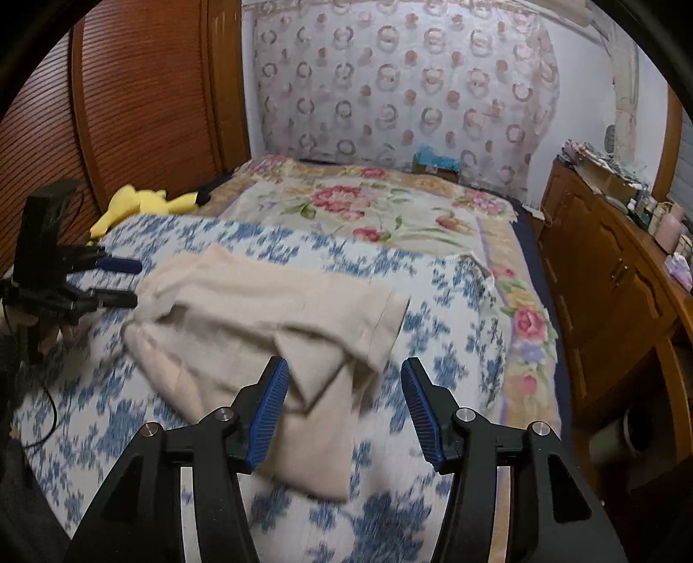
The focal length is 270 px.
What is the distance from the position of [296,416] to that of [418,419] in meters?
0.075

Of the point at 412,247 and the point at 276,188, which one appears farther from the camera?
the point at 276,188

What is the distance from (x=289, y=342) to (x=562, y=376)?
66.2 cm

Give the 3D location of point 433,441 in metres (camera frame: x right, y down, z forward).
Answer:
(0.027, 0.044, 0.069)

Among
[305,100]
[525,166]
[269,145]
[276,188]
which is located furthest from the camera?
[269,145]

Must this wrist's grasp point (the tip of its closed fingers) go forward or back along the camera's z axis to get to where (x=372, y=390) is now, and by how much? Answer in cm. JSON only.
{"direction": "forward", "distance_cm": 6.0}

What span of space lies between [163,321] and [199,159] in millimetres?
1238

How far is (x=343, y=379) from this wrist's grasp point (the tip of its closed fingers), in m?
0.026

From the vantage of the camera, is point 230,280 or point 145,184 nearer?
point 230,280

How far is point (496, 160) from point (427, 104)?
23.52 inches

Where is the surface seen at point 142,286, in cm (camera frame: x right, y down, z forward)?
(-19.1, -0.8, 19.9)

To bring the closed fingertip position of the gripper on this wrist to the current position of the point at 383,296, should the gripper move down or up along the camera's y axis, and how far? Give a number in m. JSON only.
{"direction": "up", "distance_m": 0.035}

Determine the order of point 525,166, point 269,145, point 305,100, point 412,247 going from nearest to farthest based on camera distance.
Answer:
point 412,247 < point 525,166 < point 305,100 < point 269,145

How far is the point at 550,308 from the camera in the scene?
617mm

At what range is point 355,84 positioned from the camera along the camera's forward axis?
4.700ft

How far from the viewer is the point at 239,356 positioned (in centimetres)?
14.9

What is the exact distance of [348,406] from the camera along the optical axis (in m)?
0.149

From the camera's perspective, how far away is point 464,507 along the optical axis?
0.041 m

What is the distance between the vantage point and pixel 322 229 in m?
0.835

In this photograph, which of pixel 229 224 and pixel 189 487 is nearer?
pixel 189 487

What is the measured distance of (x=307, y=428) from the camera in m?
0.135

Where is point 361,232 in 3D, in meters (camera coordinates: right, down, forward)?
(0.051, -0.192, 0.821)

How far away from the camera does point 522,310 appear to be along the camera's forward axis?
1.964 ft

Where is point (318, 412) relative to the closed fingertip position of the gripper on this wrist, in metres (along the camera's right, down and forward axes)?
(-0.016, 0.029, 0.010)

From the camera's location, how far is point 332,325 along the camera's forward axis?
0.151m

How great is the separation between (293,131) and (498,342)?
6.716 ft

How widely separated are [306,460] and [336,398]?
4.1 centimetres
